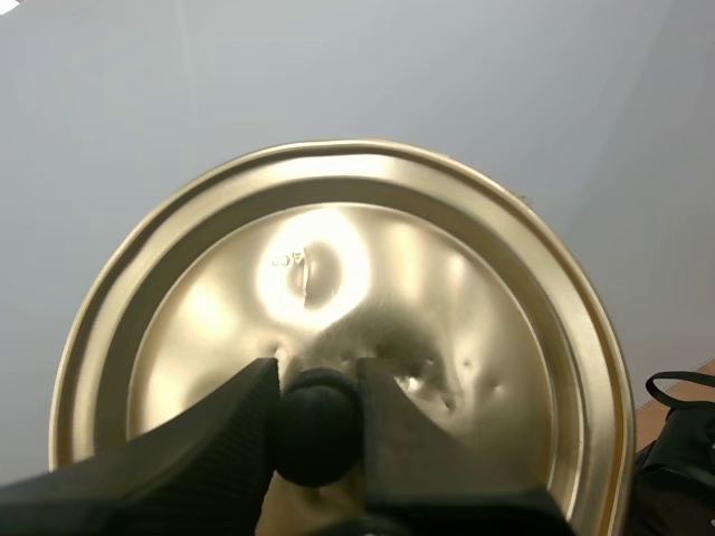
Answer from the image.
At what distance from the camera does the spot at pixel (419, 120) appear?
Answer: It's 0.447 meters away.
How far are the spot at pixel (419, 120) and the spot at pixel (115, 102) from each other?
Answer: Straight line: 0.283 meters.
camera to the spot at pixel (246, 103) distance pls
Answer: Close to 0.403 meters.
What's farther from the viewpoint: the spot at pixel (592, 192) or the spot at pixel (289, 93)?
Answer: The spot at pixel (592, 192) is more distant.
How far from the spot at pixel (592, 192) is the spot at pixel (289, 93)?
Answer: 0.368 meters
